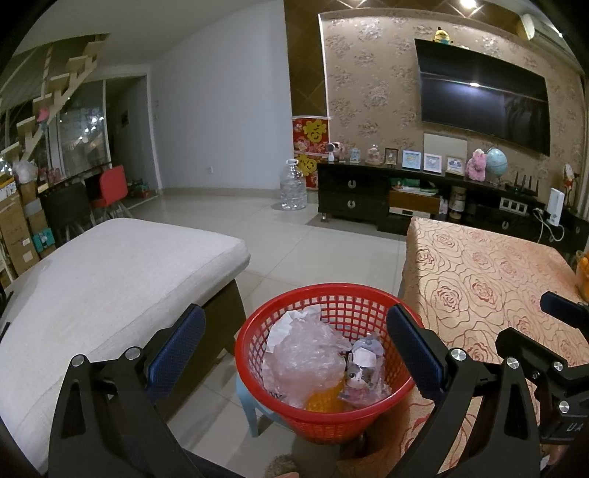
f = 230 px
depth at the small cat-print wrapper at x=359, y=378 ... 0.2 m
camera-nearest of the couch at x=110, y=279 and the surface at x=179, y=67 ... The couch at x=110, y=279
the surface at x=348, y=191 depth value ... 1.5 m
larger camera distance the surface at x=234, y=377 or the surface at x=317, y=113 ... The surface at x=317, y=113
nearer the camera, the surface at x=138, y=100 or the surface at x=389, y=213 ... The surface at x=389, y=213
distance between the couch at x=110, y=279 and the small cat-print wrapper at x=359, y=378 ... 0.5 m
